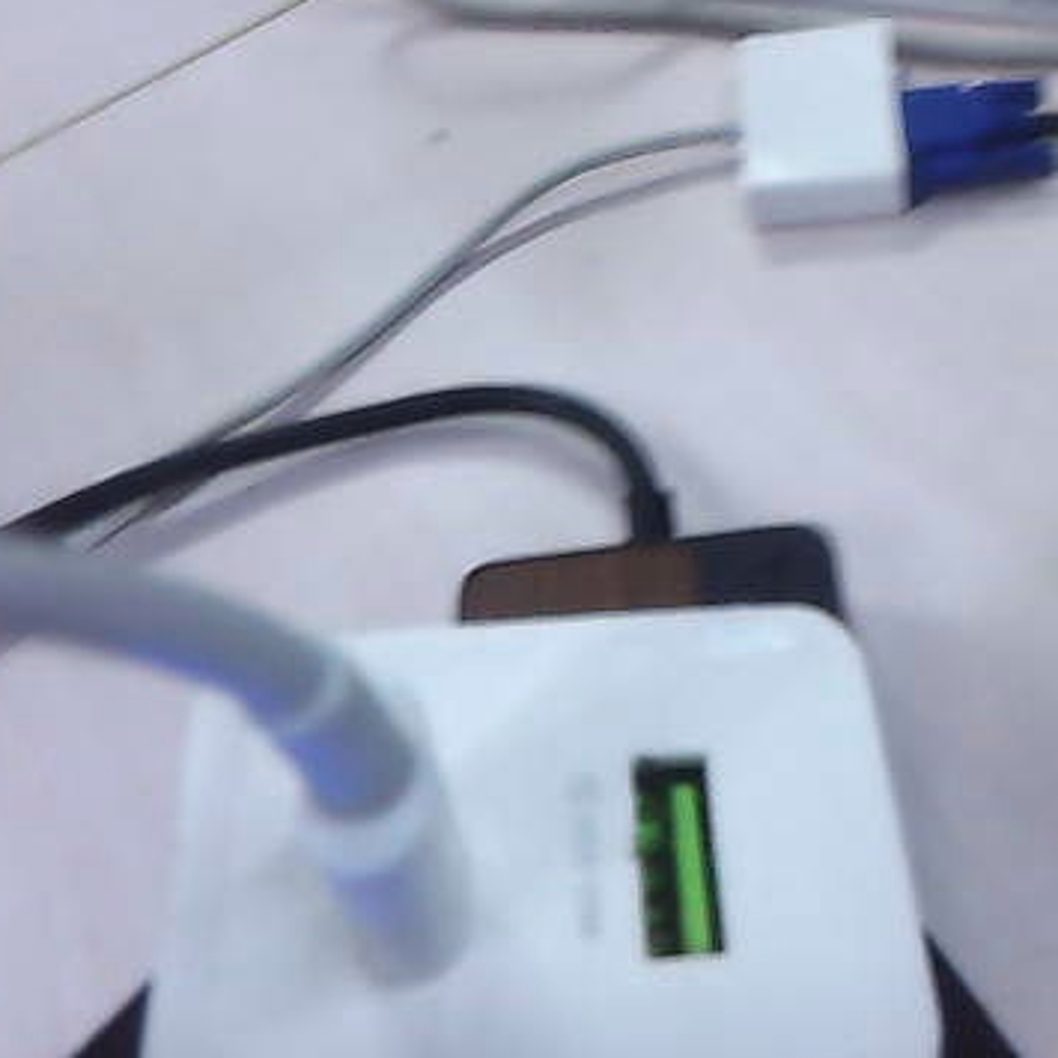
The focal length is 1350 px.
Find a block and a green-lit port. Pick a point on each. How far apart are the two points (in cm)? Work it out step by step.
Block: at (573, 847), depth ≈ 8.1 cm
Green-lit port: at (672, 853), depth ≈ 8.1 cm
Offset in the image plane ≈ 0.6 cm
Depth offset = 8.1 - 8.1 = 0.0 cm
Total distance = √(offset in the image plane² + depth offset²) = √(0.6² + 0.0²) = 0.6 cm
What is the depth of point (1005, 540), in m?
0.273
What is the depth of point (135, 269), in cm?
36.3
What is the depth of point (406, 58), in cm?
40.4
